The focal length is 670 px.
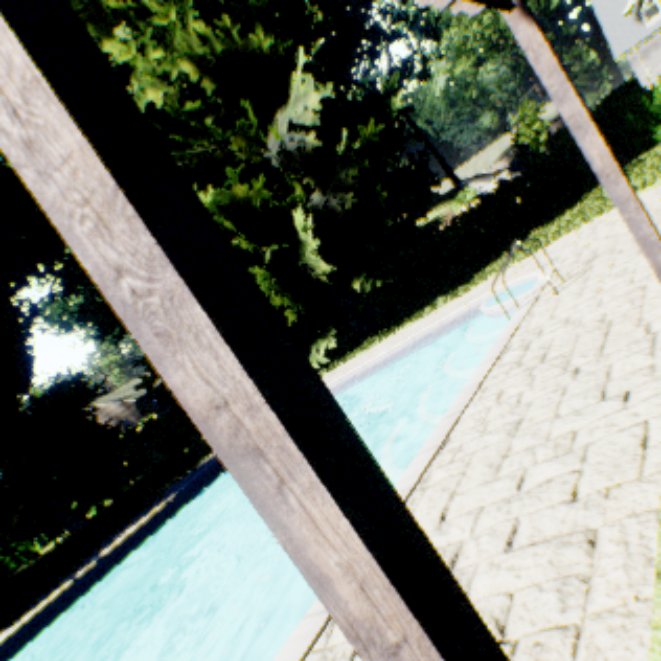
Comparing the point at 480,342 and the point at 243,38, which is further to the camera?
the point at 243,38

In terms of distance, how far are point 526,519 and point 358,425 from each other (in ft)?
46.4

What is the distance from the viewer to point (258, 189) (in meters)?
21.4

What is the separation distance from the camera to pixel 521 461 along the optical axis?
512cm

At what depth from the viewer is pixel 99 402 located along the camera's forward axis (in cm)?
6826

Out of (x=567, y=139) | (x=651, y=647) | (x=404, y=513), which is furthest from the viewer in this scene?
(x=567, y=139)

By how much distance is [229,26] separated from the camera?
20.5 m

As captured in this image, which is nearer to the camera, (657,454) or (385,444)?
(657,454)

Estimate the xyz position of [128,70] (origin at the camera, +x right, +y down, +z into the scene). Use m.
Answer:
(-6.77, -8.66, 23.71)

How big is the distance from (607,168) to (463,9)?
5.34ft

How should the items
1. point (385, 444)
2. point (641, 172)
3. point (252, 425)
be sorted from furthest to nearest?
1. point (641, 172)
2. point (385, 444)
3. point (252, 425)

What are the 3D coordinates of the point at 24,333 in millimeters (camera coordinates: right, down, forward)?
(-10603, 230, 23666)

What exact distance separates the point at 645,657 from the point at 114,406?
69601 mm

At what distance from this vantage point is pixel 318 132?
22786 millimetres

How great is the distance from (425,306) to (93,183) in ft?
68.8

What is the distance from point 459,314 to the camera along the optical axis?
15895 millimetres

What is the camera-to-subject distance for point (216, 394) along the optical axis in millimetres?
1099

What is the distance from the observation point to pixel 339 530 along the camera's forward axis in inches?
42.5

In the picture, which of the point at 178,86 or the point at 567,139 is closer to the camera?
the point at 178,86

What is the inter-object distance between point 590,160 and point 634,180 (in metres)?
14.6

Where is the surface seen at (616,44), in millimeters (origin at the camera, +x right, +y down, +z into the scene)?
(17500, -17176, 41996)

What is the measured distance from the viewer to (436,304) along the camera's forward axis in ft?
67.2

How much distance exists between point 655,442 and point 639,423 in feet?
1.32
